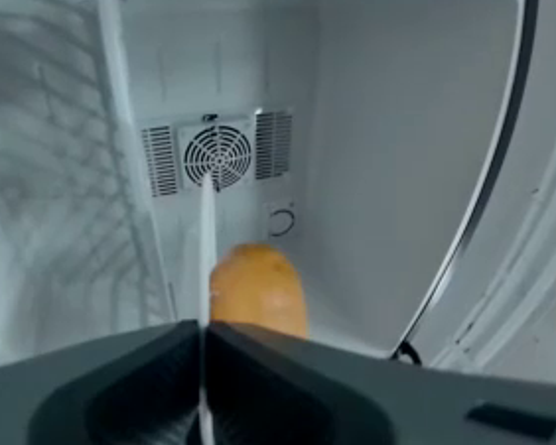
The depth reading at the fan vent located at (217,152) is 31.8 centimeters.
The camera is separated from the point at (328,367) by 7.8 centimeters.
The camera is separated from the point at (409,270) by 28.9 centimeters.
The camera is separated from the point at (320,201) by 39.7 centimeters.
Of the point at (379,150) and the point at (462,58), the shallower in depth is the point at (462,58).
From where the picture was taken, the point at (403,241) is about 28.7 centimeters away.
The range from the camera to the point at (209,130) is 30.2 centimeters.
